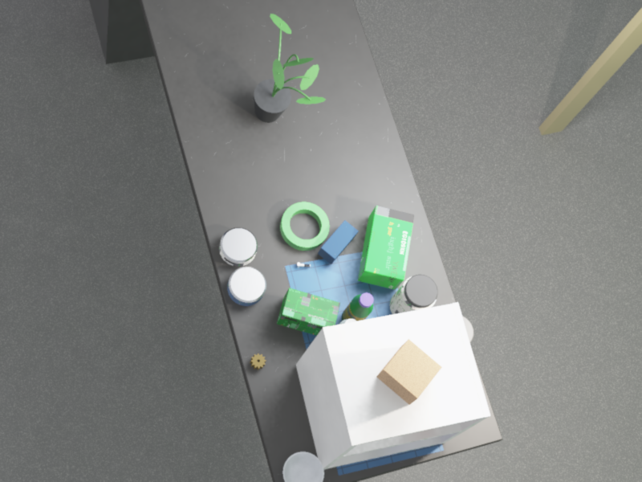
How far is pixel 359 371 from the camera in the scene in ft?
7.311

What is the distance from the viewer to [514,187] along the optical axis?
151.02 inches

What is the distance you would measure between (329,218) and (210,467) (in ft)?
3.362

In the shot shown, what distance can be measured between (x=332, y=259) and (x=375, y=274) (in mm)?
107

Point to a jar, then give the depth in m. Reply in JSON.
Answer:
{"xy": [414, 295], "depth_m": 2.495}

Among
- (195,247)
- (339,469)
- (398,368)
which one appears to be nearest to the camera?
(398,368)

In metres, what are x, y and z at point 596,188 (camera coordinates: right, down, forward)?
(0.951, -0.181, 3.899)

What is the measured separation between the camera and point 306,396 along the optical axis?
2477 mm

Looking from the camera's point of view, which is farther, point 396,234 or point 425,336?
point 396,234

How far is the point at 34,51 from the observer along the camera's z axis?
11.995 feet

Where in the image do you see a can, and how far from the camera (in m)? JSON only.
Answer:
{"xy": [246, 286], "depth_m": 2.527}

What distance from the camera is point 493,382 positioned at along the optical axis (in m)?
3.578

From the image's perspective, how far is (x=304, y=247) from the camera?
2603 millimetres

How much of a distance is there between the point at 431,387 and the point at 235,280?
536 mm

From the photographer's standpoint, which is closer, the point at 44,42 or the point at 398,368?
the point at 398,368

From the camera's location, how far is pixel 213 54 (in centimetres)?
275.1

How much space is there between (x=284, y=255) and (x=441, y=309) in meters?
0.458

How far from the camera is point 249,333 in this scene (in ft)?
8.289

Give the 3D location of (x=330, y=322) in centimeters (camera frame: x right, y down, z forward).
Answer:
(2.0, 18.0, 249.4)
